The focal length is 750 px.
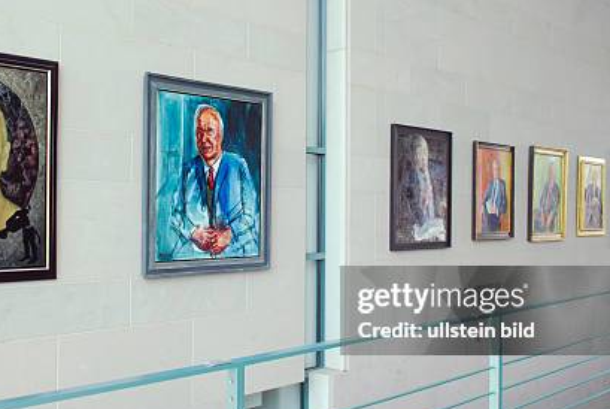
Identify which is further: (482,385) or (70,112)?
(482,385)

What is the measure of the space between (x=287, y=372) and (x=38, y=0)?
9.25 ft

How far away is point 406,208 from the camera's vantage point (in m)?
5.91

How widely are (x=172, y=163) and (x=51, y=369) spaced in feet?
4.19

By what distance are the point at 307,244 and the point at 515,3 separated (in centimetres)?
348

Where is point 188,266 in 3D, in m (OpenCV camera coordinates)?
(-0.66, 0.35, 4.26)

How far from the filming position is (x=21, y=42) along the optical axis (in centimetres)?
350

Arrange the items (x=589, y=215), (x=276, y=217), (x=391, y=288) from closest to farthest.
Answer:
(x=276, y=217), (x=391, y=288), (x=589, y=215)

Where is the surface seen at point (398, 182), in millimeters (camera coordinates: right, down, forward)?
(716, -165, 5819)

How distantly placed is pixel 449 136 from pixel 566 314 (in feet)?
9.74

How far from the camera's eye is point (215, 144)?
4.43 meters

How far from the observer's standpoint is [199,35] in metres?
4.35

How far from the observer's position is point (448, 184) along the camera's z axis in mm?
6314

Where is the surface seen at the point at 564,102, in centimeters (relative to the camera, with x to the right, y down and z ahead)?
(270, -107, 805)

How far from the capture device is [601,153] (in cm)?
886

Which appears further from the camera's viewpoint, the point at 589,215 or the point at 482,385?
the point at 589,215

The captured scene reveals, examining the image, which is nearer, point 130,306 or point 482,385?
point 130,306

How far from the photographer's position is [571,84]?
8.19m

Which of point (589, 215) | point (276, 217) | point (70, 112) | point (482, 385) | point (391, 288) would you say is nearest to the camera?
point (70, 112)

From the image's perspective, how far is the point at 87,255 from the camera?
380 centimetres

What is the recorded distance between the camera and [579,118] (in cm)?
836

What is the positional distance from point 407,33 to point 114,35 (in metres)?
2.75

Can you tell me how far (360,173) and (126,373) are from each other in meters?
2.31
